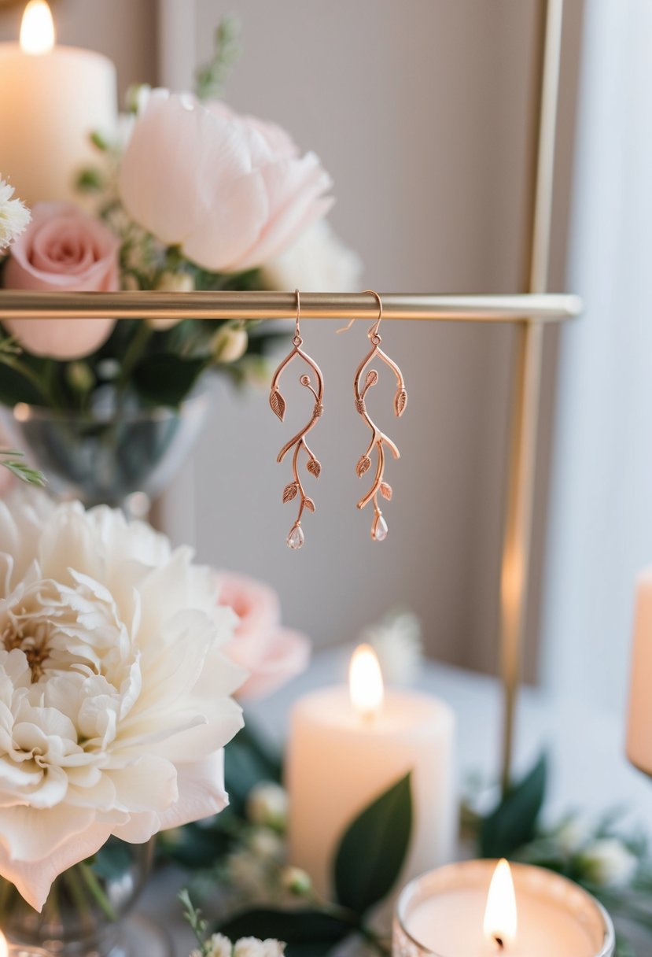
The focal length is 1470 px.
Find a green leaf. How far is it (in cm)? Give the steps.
Position in the image: (373, 849)
Opposite edges: (349, 907), (409, 772)
Apparent span = √((409 - 349)² + (907 - 772)²) = 148 px
Actual span ≈ 5.0 cm
Depth = focal length × actual span / apparent span = 1470 × 5.0 / 148 = 49.7 cm
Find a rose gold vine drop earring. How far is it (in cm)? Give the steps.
Position in the image: (302, 433)
Opposite edges: (298, 291), (298, 548)
Apparent span = 548 - 291 = 257 px
Actual span ≈ 6.9 cm
Depth = focal length × actual span / apparent span = 1470 × 6.9 / 257 = 39.5 cm
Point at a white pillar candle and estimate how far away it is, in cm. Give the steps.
Position in the image: (367, 769)
Opposite edges: (318, 891), (403, 692)
Apparent span = √((403 - 318)² + (891 - 692)²) = 216 px
Actual span ≈ 7.9 cm
Depth = focal length × actual span / apparent span = 1470 × 7.9 / 216 = 53.8 cm
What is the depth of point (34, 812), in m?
0.39
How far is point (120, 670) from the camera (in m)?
0.41
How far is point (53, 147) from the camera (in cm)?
49.7
